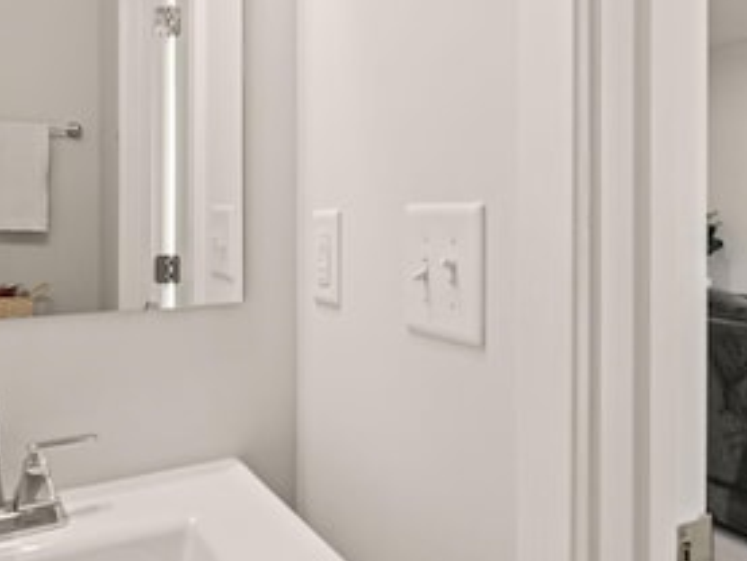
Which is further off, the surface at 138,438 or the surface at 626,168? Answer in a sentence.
Of the surface at 138,438 and the surface at 626,168, the one with the larger depth is the surface at 138,438.
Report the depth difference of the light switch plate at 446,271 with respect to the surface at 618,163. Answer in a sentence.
Relative to the surface at 618,163, the light switch plate at 446,271 is further back by 14.6 centimeters.
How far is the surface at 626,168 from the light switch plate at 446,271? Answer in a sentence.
The actual distance between the surface at 626,168 and the light switch plate at 446,271 is close to 21.1 centimeters.
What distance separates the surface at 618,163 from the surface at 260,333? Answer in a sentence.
A string stretched from the surface at 618,163 to the surface at 260,333 would measure 59.7 centimeters.
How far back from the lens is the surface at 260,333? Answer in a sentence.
The surface at 260,333 lies at roughly 113.1 centimeters from the camera.
